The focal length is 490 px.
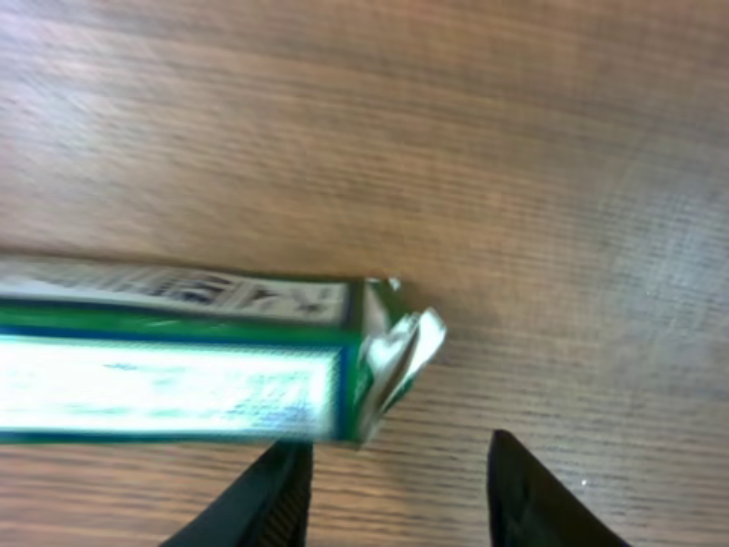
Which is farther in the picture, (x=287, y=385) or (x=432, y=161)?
(x=432, y=161)

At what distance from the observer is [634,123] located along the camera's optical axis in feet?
0.342

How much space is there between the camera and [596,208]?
0.109m

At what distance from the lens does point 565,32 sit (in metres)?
0.099

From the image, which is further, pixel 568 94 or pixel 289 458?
pixel 568 94

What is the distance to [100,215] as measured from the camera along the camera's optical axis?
0.354 ft

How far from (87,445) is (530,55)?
5.32 inches

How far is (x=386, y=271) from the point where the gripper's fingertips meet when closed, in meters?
0.039

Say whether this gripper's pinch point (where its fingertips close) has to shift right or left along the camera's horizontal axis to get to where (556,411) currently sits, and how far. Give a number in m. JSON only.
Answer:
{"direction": "right", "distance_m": 0.043}

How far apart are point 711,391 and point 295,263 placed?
11.2 cm

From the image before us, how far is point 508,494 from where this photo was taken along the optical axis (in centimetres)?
7.6

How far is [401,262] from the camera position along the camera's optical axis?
11.2cm

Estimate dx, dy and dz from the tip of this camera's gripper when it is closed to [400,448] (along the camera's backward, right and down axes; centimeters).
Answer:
(-3.0, 0.3, 1.0)

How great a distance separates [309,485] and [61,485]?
0.231 feet

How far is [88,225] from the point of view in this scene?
0.356 ft

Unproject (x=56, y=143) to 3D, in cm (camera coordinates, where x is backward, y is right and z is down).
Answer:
(-10.4, -6.2, -2.6)

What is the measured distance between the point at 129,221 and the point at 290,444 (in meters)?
0.060

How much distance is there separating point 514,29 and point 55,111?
0.309ft

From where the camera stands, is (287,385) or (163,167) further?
(163,167)

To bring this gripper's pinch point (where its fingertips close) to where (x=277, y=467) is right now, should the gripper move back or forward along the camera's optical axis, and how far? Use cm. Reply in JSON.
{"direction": "back", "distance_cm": 1.9}

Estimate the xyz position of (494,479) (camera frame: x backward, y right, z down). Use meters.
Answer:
(-0.087, 0.024, 0.037)

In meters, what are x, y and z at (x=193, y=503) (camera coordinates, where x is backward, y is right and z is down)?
(-0.127, -0.043, 0.058)

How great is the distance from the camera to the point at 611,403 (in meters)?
0.123

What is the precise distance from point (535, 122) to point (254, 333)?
2.86 inches

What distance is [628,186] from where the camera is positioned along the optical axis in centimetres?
10.8
